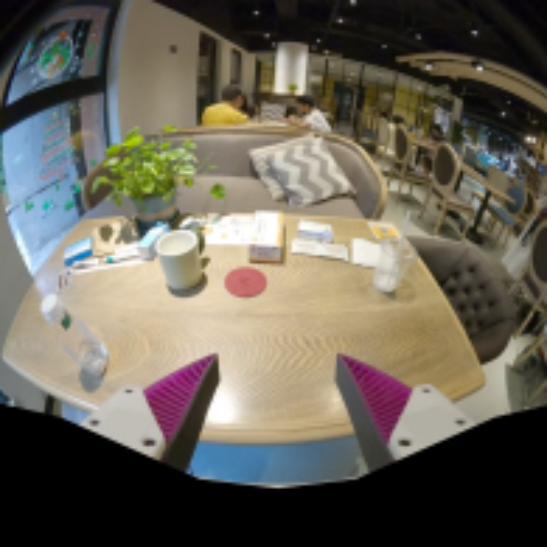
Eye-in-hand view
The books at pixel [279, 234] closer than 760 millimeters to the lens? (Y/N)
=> Y
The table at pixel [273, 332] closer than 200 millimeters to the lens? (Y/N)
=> N
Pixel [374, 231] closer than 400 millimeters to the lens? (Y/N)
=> N
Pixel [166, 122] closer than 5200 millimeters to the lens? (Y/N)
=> Y
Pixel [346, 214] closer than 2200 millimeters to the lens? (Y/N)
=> Y
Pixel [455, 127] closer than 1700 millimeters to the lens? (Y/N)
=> N
